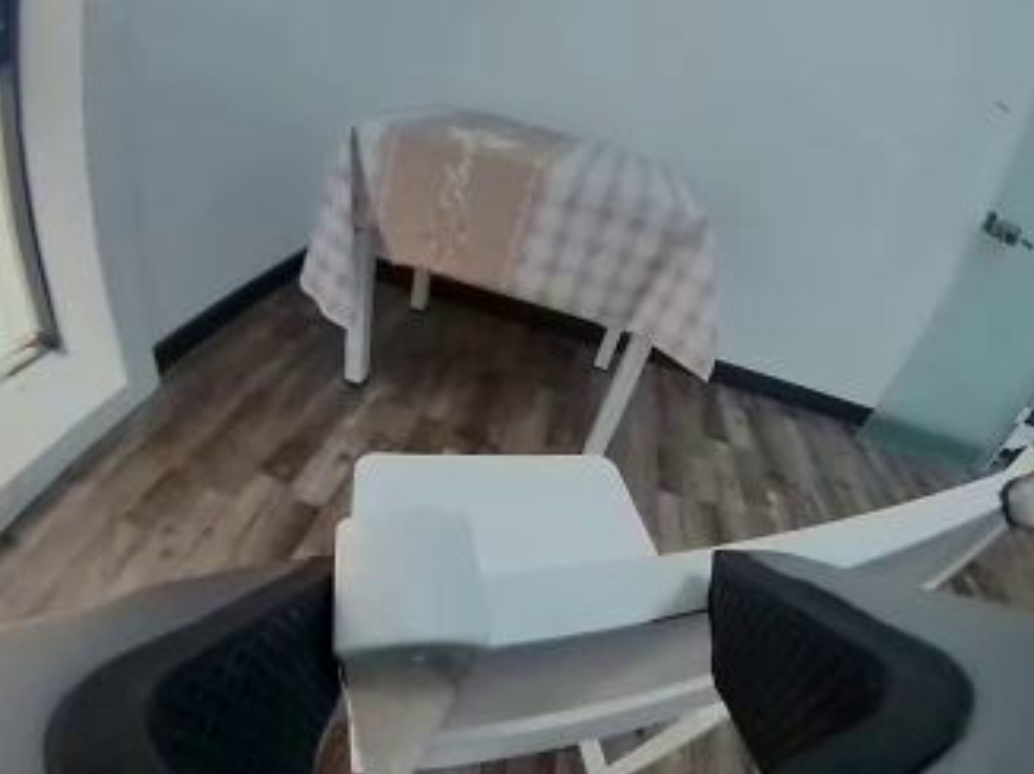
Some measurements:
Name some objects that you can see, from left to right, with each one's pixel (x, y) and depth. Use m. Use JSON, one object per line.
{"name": "beige table runner", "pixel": [456, 194], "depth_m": 0.981}
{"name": "checkered tablecloth", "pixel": [608, 235], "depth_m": 0.971}

